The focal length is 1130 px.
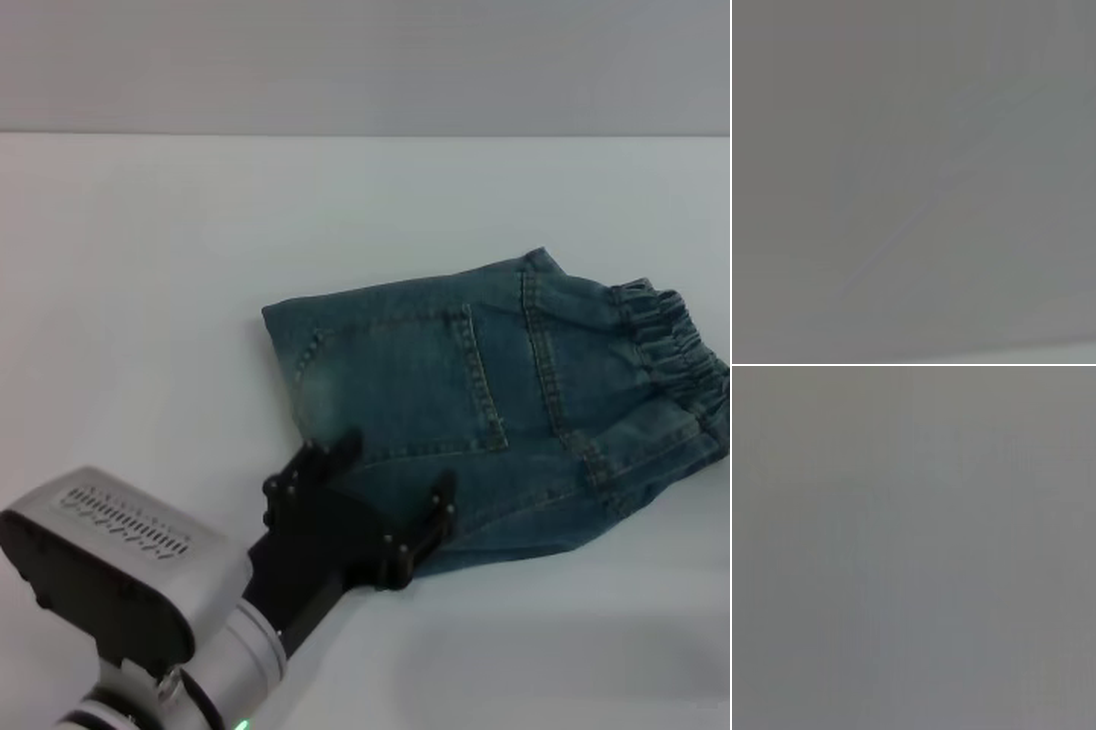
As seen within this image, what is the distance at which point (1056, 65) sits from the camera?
0.565m

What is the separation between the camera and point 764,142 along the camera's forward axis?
49.7cm

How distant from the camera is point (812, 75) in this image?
1.647 ft

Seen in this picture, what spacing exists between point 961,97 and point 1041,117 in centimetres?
4.9

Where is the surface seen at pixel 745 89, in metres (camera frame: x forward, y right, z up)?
(0.488, -0.071, 0.039)

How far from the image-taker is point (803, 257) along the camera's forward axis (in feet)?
1.702

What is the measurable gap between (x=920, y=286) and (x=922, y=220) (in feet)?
0.113

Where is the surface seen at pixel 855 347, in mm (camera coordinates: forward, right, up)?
(544, -29, -81)

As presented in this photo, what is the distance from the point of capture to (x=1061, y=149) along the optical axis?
1.899 feet

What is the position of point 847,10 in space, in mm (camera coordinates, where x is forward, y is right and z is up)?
(504, -29, 74)

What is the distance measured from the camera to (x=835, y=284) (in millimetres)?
531

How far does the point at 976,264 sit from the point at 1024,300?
0.130 feet

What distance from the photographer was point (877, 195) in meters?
0.532

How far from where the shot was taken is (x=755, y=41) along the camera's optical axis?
486 millimetres

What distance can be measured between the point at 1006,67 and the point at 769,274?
151 mm

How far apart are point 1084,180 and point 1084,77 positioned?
5.4 cm

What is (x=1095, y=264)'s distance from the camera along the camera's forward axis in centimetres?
60.8

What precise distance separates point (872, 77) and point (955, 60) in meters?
0.044
